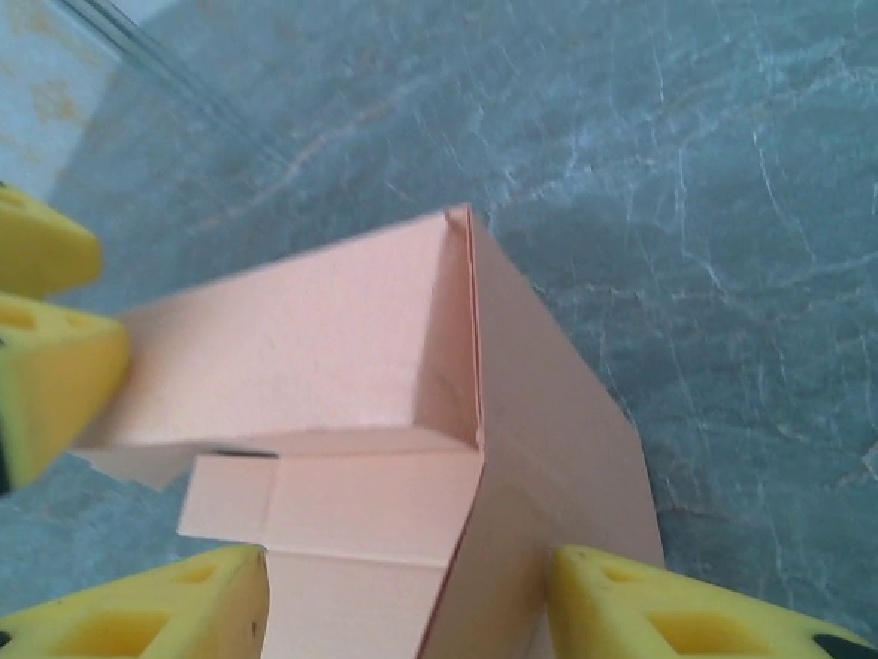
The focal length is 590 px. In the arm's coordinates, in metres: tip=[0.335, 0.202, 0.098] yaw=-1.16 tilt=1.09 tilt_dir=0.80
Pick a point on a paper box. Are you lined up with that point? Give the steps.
Paper box: at (385, 417)
Where the gripper would land, going straight down: (596, 614)
Offset right in the picture ≈ 0.007 m, after correcting for the viewing angle (in raw pixels, the point is left of the landing spot)
Offset up in the picture ≈ 0.020 m
Picture right, in the arm's axes = (cos(yaw), sin(yaw)) = (cos(-1.16), sin(-1.16)) = (0.399, -0.917)
Picture up, in the arm's axes = (-sin(yaw), cos(yaw)) = (0.917, 0.399)
Move = offset right · picture right + offset up · picture up = 0.007 · (0.399, -0.917) + 0.020 · (0.917, 0.399) = (0.021, 0.002) m
Goal = tip + move = (0.335, 0.202) + (0.021, 0.002) = (0.356, 0.204) m
Distance to move = √(0.021² + 0.002²) = 0.021 m
Lined up (within 0.02 m)? 0.021 ≥ 0.02, so no
